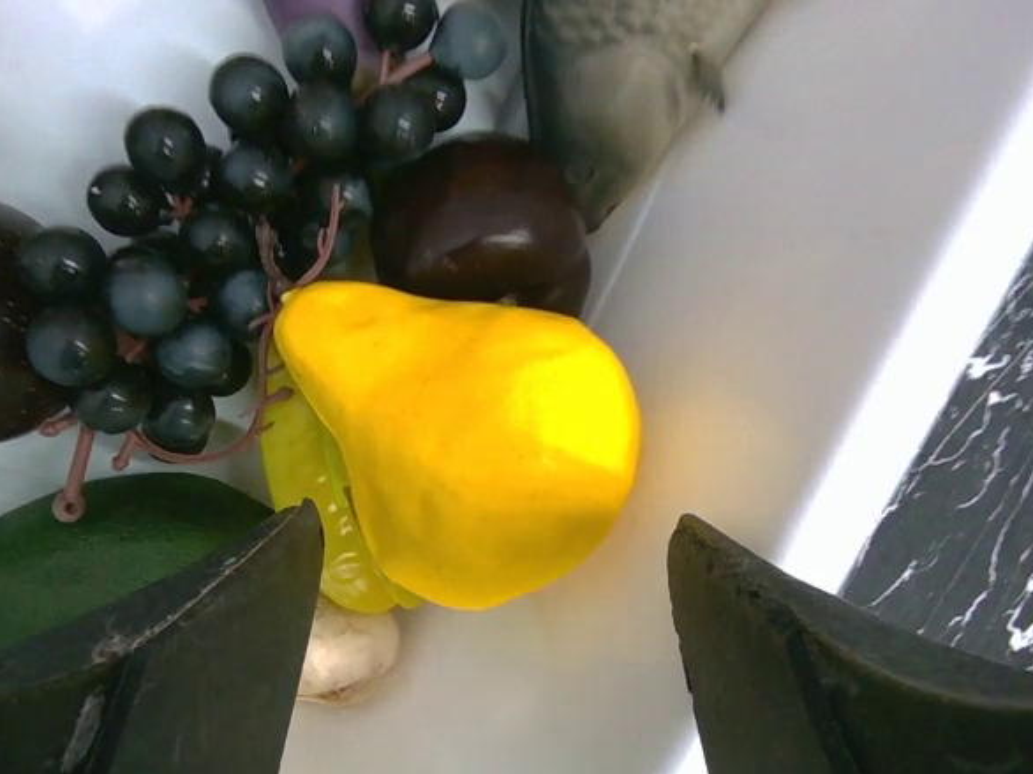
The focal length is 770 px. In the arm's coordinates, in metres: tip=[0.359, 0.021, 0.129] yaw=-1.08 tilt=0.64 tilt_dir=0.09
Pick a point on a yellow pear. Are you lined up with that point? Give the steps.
Yellow pear: pixel (469, 395)
Going straight down, the gripper lands at: (488, 523)
Gap right in the picture ~ -0.002 m
Gap up in the picture ~ 0.024 m
Picture right, in the arm's axes = (cos(yaw), sin(yaw)) = (cos(-1.08), sin(-1.08)) = (0.471, -0.882)
Picture up, in the arm's axes = (-sin(yaw), cos(yaw)) = (0.882, 0.471)
Move = gap right * picture right + gap up * picture up = -0.002 * (0.471, -0.882) + 0.024 * (0.882, 0.471) = (0.020, 0.013) m
Goal = tip + move = (0.359, 0.021) + (0.020, 0.013) = (0.379, 0.034) m
Length of the move = sqrt(0.020**2 + 0.013**2) = 0.024 m
Lined up (within 0.02 m)? 0.024 >= 0.02, so no
